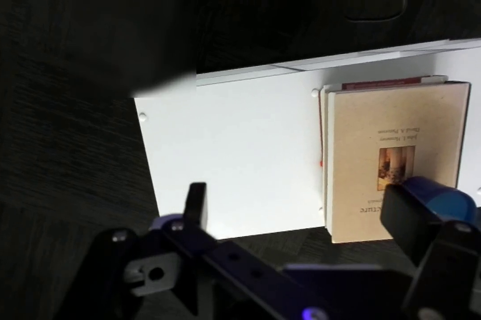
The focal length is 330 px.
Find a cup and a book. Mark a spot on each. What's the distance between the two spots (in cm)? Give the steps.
Cup: at (450, 202), depth: about 43.9 cm
Book: at (359, 119), depth: about 47.2 cm
Difference across the image: about 16.0 cm
Depth difference = 47.2 - 43.9 = 3.3 cm
Distance = sqrt(difference across the image^2 + depth difference^2) = sqrt(16.0^2 + 3.3^2) = 16.3 cm
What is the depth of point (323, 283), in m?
0.090
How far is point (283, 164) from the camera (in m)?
0.592
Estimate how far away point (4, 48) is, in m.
1.120
